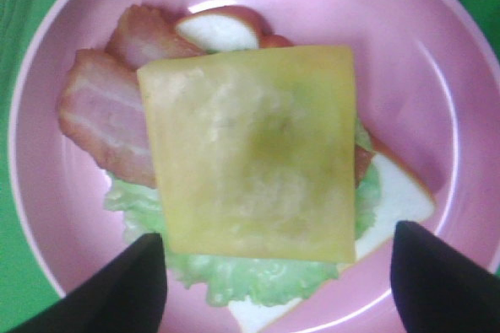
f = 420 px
1. How far is the yellow cheese slice @ (249, 152) beyond where the jaws currently end, along the gripper axis? In m, please. Just the number.
0.046
2. In the wrist view, how should the gripper be shifted to sit in line with the yellow cheese slice @ (249, 152)? In m, please.
left: 0.007, then up: 0.014
